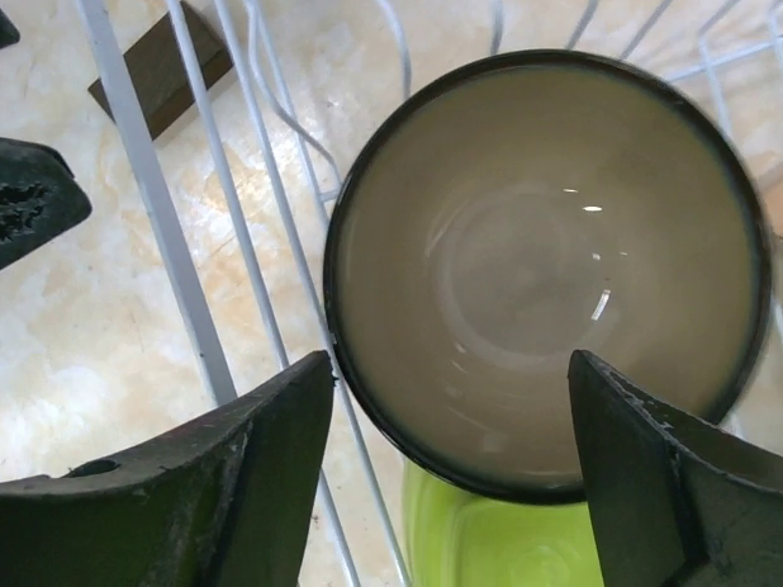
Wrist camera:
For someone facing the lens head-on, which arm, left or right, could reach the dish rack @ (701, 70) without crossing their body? Left.
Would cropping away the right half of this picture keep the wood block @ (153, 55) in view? Yes.
